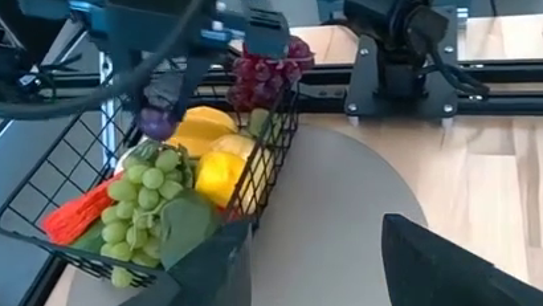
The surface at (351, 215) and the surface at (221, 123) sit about 17 centimetres from each other.
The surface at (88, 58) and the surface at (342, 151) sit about 244 centimetres from each other.
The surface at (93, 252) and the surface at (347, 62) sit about 40 centimetres from each other.
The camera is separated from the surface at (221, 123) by 48 centimetres.
